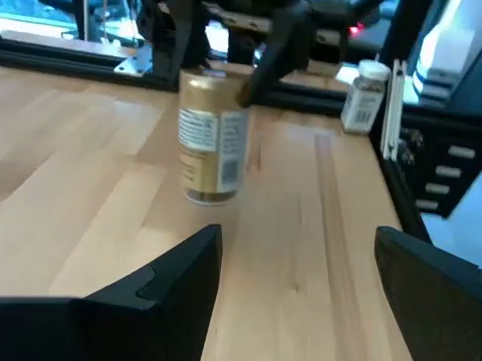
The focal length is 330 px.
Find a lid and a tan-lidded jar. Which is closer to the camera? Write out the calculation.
Lid: at (373, 69), depth ≈ 47.0 cm
Tan-lidded jar: at (212, 116), depth ≈ 24.0 cm
Comparison: 24.0 < 47.0
Closer to the camera: tan-lidded jar
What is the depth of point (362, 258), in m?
0.334
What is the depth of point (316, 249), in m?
0.335
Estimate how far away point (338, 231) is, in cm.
35.9
